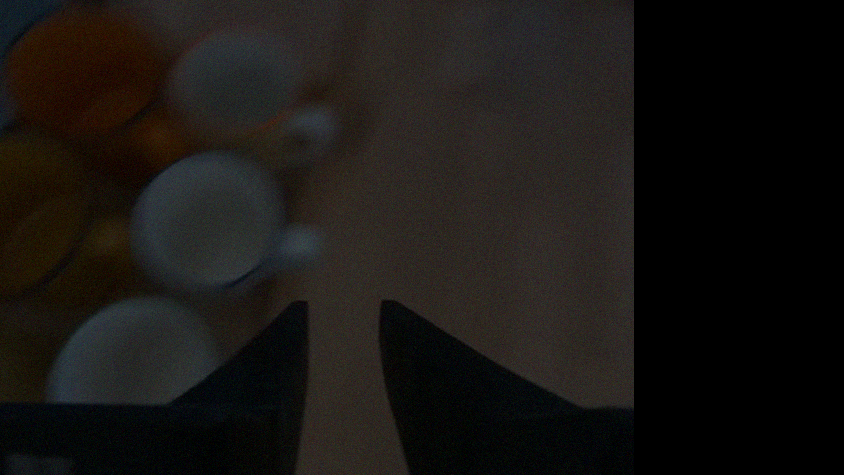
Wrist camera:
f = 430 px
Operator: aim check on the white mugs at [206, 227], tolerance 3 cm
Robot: no
